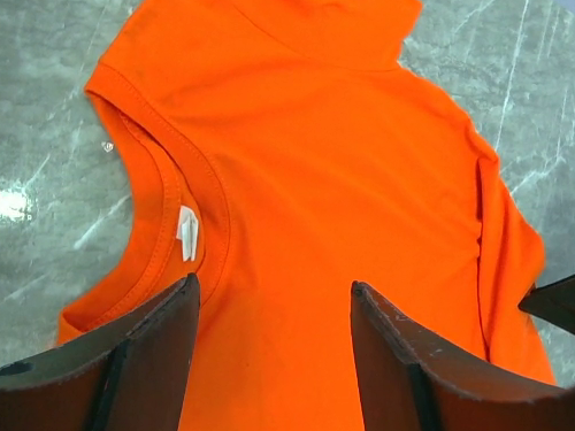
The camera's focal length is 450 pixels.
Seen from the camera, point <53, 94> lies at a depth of 0.27 meters.
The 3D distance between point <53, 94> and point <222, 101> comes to 0.11 meters.
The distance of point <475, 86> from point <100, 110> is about 0.38 meters.
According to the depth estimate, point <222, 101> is 0.32 meters from the camera.
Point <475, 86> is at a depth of 0.48 meters.
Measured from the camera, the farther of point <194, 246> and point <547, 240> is point <547, 240>.
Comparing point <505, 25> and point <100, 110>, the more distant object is point <505, 25>.
